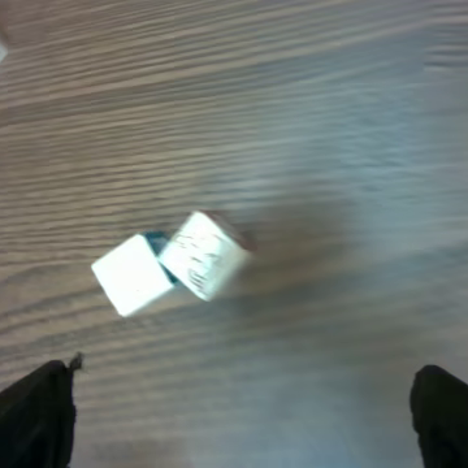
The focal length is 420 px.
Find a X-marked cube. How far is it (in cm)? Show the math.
Position in the image: (131, 274)
Endpoints: (121, 244), (156, 298)
Size in the image = sqrt((156 - 121)^2 + (298 - 244)^2) = 64 px
Actual size ≈ 3.0 cm
Distance from the camera = focal length * actual size / size in the image = 420 * 3.0 / 64 = 19.7 cm
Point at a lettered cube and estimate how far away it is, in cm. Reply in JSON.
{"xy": [207, 252], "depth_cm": 19.0}
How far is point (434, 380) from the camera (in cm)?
8.5
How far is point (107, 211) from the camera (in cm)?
23.0
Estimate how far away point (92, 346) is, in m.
0.233
